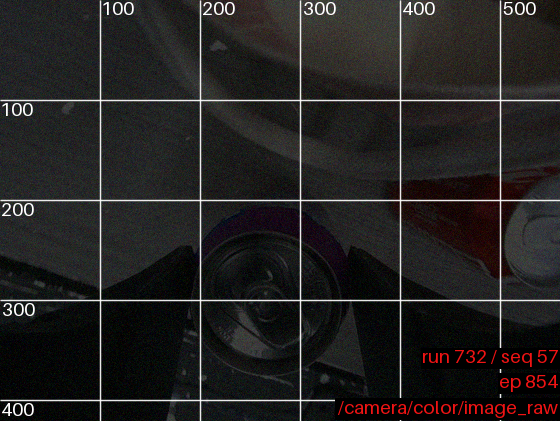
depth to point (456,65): 0.239 m
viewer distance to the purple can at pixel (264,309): 0.111 m
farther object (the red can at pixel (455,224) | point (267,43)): point (267,43)
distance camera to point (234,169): 0.243 m
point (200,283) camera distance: 0.115 m
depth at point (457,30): 0.233 m
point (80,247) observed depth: 0.247 m
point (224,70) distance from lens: 0.228 m
